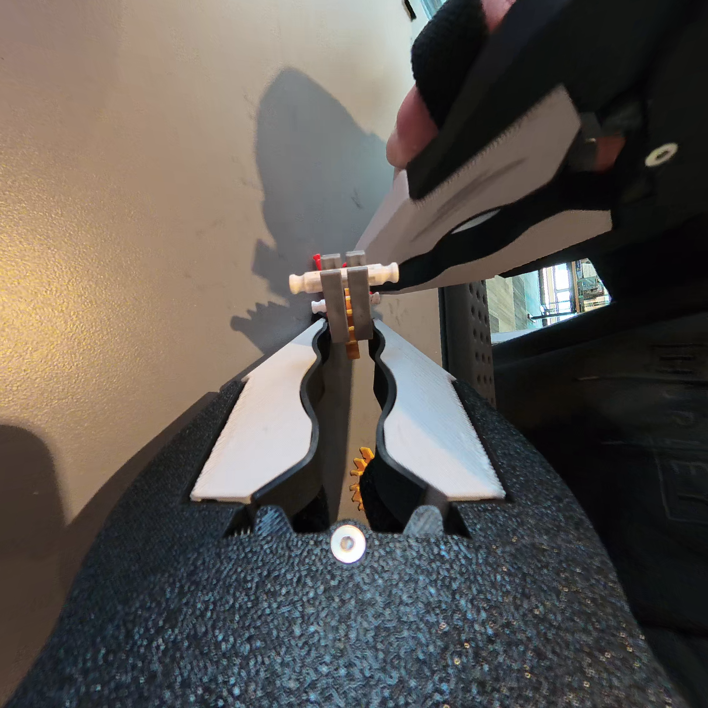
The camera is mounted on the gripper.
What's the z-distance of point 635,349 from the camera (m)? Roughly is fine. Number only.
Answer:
0.32
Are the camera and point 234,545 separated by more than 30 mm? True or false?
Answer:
true
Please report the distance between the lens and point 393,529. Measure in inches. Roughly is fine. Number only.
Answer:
7
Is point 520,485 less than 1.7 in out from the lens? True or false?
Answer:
false
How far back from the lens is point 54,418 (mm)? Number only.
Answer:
76
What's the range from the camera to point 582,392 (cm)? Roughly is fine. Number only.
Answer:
34
